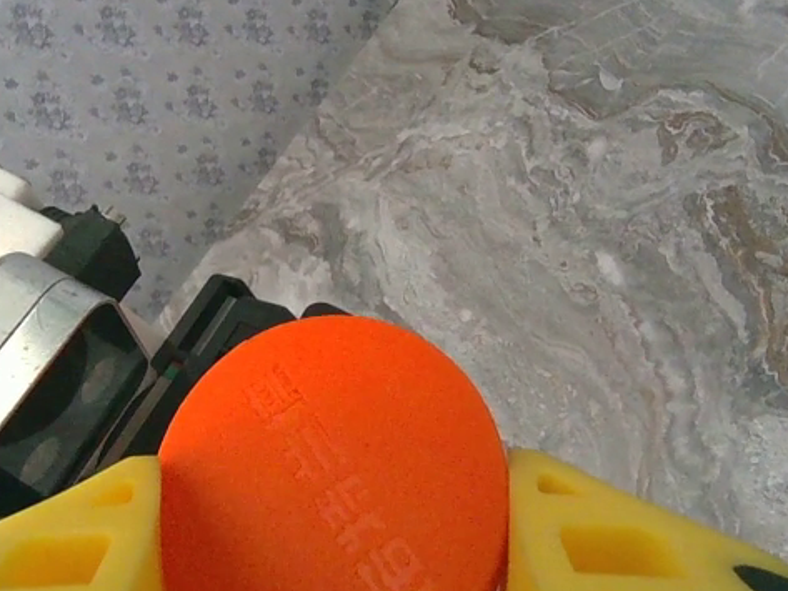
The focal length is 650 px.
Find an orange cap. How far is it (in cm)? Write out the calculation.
Location: (334, 461)
Edge pixels: (164, 482), (507, 482)
Apparent size = 507 - 164 = 343 px
Real size ~ 4.2 cm
Depth = focal length * real size / apparent size = 650 * 4.2 / 343 = 8.0 cm
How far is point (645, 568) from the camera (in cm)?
6.5
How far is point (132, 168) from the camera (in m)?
0.768
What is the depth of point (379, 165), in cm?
67.6
